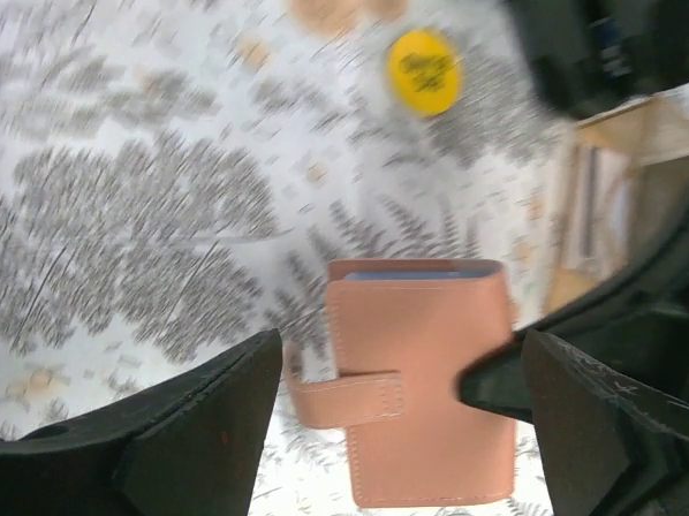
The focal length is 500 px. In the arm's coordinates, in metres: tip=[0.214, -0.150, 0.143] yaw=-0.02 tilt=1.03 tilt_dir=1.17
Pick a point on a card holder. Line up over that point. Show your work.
Card holder: at (415, 328)
Where the gripper would land: (340, 335)
Gap right in the picture ~ 0.024 m
Gap up in the picture ~ 0.003 m
Picture right, in the arm's axes = (cos(yaw), sin(yaw)) = (cos(-0.02), sin(-0.02)) = (1.000, -0.020)
Picture up, in the arm's axes = (-sin(yaw), cos(yaw)) = (0.020, 1.000)
Move = gap right * picture right + gap up * picture up = 0.024 * (1.000, -0.020) + 0.003 * (0.020, 1.000) = (0.024, 0.003) m
Target = tip + move = (0.214, -0.150) + (0.024, 0.003) = (0.238, -0.147) m
Length of the move = sqrt(0.024**2 + 0.003**2) = 0.024 m
Lined up before moving (within 0.02 m)? 0.024 >= 0.02, so no
